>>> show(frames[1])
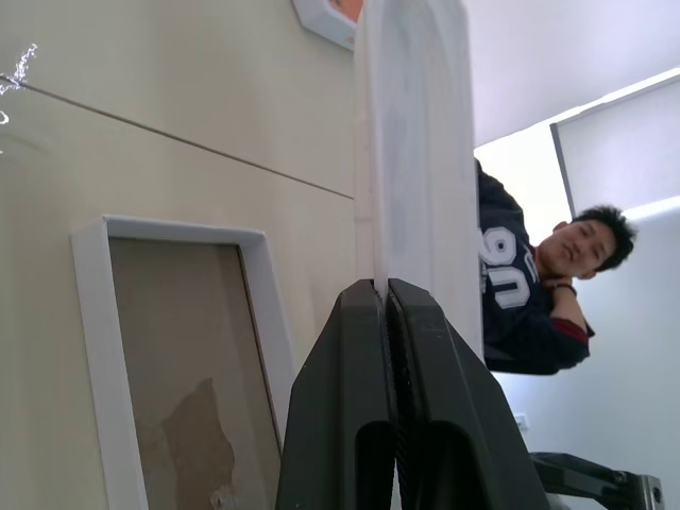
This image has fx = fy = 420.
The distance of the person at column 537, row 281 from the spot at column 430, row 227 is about 87.1 centimetres.
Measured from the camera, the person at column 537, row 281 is 93.2 centimetres away.
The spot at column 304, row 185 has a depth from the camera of 32.1 centimetres.
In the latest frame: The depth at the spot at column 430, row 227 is 16.5 centimetres.
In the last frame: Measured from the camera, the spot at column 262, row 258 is 24.0 centimetres away.
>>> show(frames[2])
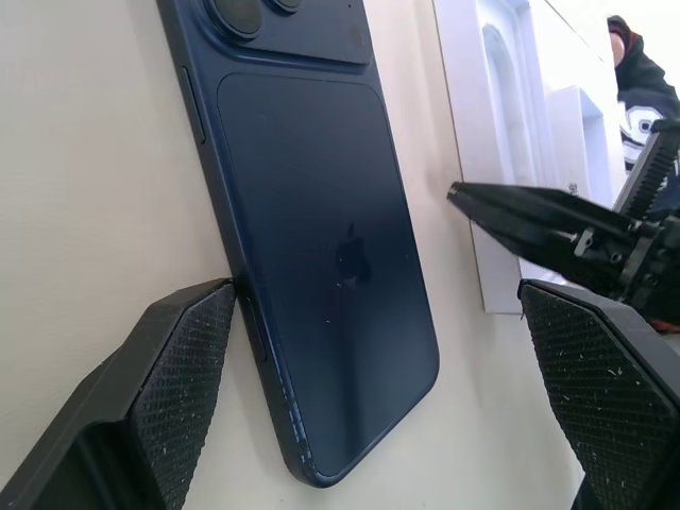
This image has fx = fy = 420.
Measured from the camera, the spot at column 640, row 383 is 6.0 centimetres away.
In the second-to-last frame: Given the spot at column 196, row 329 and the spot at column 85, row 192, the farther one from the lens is the spot at column 196, row 329.
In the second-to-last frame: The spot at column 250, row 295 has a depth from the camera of 23.3 centimetres.
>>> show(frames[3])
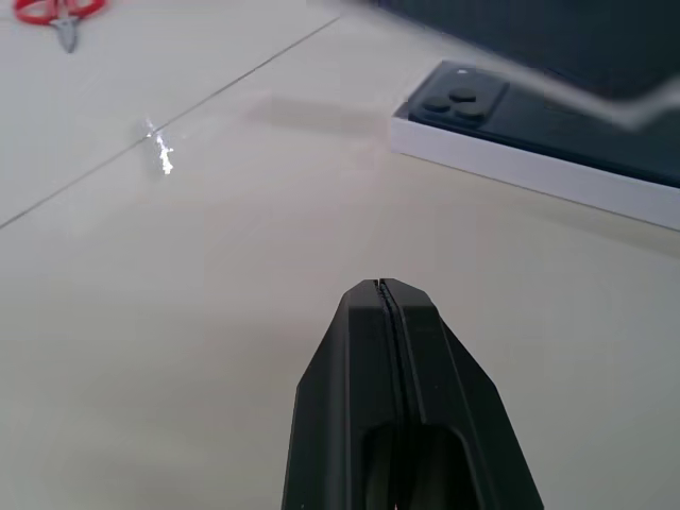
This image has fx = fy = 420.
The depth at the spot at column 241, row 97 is 30.2 centimetres.
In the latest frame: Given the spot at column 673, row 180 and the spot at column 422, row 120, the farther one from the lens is the spot at column 422, row 120.
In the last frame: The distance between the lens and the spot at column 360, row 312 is 7.5 centimetres.
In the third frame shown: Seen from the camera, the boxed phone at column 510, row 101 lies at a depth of 23.7 centimetres.
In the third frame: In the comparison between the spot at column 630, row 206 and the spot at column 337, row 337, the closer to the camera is the spot at column 337, row 337.
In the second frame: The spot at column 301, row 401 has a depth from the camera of 10.6 centimetres.
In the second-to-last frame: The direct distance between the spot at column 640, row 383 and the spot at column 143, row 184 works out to 9.9 centimetres.
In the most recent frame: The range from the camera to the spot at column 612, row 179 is 19.3 centimetres.
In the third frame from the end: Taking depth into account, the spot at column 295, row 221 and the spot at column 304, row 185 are 3.9 centimetres apart.
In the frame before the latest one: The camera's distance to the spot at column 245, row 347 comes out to 10.5 centimetres.
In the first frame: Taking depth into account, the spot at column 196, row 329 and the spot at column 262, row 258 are 6.0 centimetres apart.
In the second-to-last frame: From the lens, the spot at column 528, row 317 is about 9.9 centimetres away.
